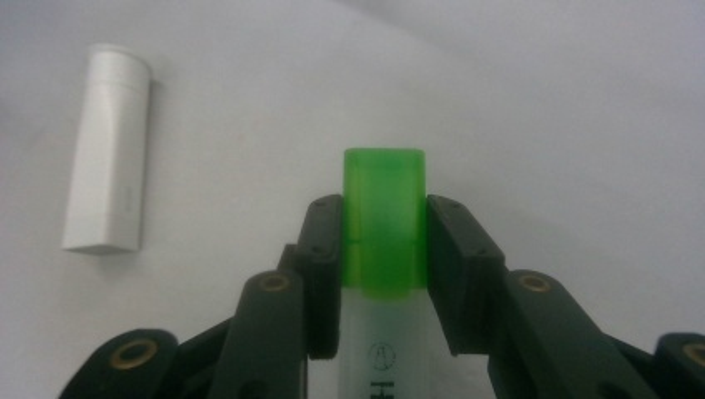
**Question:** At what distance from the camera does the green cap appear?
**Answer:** 8.7 cm

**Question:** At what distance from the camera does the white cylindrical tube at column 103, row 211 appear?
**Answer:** 13.5 cm

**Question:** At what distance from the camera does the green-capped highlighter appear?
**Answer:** 8.5 cm

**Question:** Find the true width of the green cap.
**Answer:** 2.0 cm

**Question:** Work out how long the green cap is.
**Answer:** 3.5 cm

